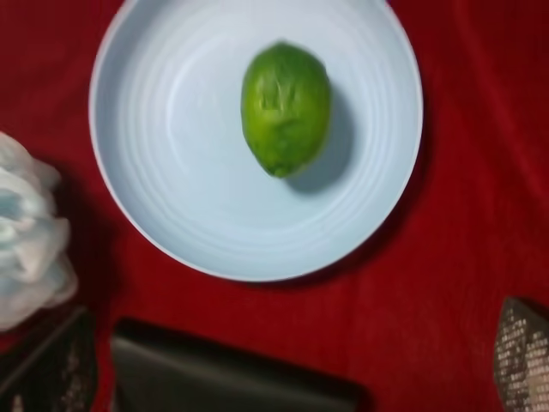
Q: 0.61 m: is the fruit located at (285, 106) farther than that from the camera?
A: No.
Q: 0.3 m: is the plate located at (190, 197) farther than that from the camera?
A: Yes.
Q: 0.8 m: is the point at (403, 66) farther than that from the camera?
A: No.
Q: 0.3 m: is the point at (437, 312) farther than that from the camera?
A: Yes.
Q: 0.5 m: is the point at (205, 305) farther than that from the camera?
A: No.
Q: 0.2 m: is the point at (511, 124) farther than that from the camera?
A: Yes.
